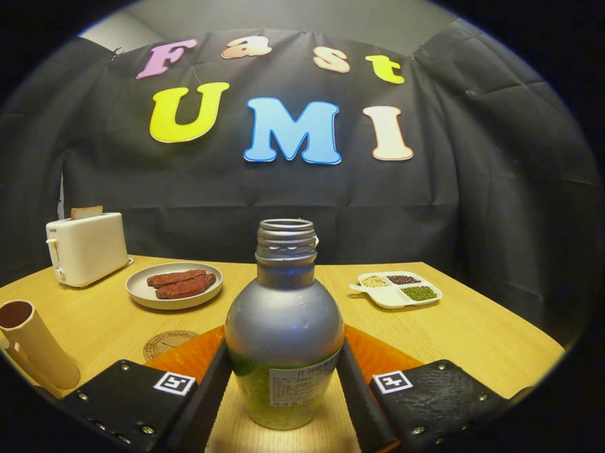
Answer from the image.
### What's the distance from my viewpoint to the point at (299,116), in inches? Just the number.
27.3

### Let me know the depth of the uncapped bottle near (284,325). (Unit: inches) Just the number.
3.4

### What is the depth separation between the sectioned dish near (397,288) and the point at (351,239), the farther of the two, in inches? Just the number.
13.5

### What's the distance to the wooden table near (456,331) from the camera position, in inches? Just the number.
9.3

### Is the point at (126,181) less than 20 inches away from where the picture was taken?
nope

